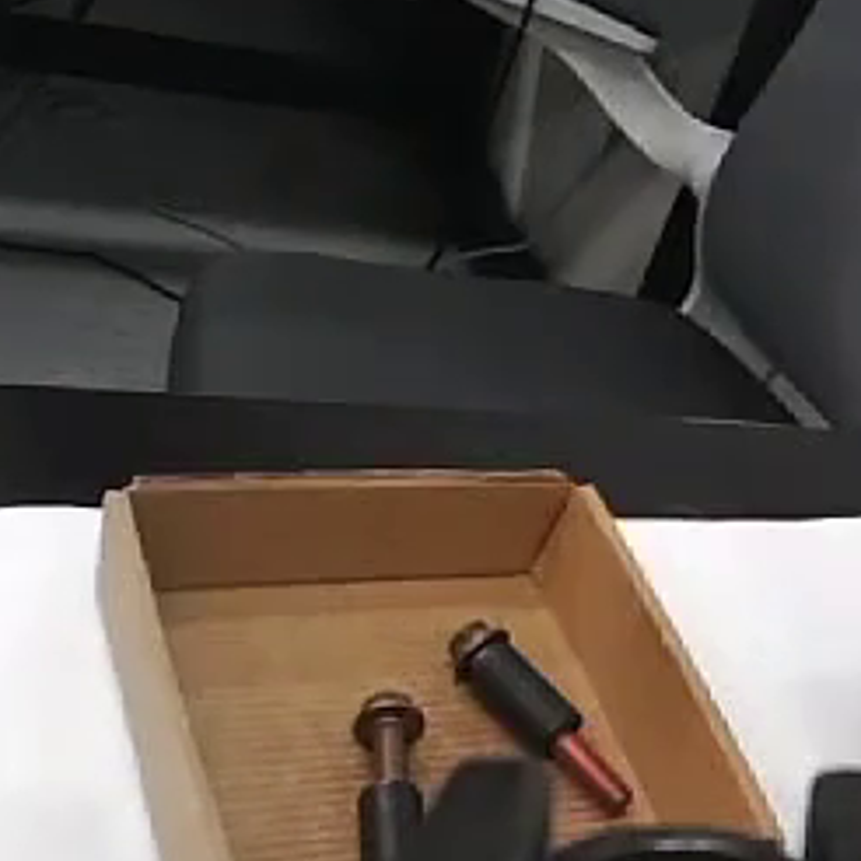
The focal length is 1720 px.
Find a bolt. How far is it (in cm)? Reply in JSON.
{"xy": [386, 729], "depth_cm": 48.8}
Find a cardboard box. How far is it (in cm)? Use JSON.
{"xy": [278, 600], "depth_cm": 53.3}
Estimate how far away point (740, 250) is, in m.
1.33
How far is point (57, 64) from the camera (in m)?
2.10
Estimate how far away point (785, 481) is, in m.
0.69
